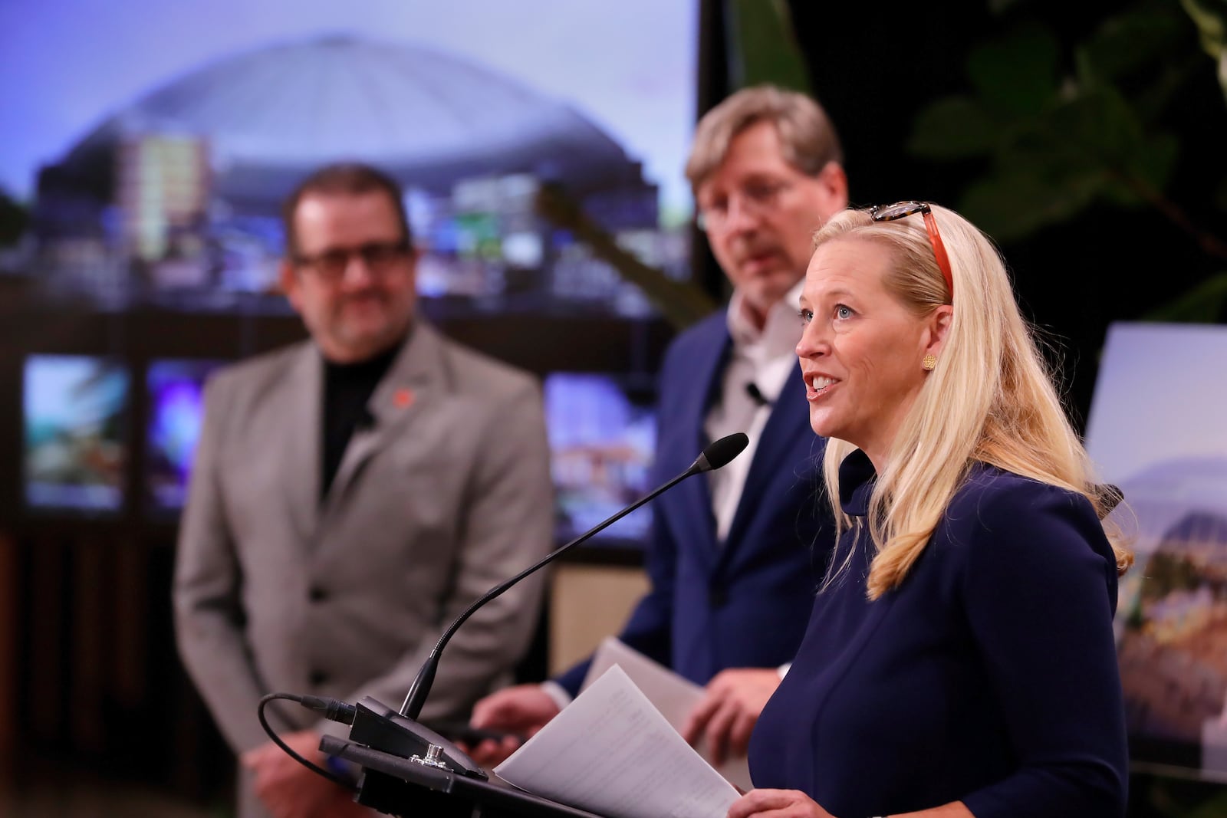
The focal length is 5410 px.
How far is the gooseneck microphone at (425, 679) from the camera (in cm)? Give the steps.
Edges: (400, 710), (738, 433)
Real size across the line of sight ≈ 38.1 cm
Size in pixels = √((738 − 400)² + (710 − 433)²) = 437 px
Depth = focal length × real size / size in pixels = 5410 × 38.1 / 437 = 471.7 cm
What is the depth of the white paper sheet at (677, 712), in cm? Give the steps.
Edges: (589, 666), (748, 765)
Real size across the line of sight ≈ 17.2 cm
Size in pixels = √((748 − 589)² + (765 − 666)²) = 187 px
Depth = focal length × real size / size in pixels = 5410 × 17.2 / 187 = 497.6 cm
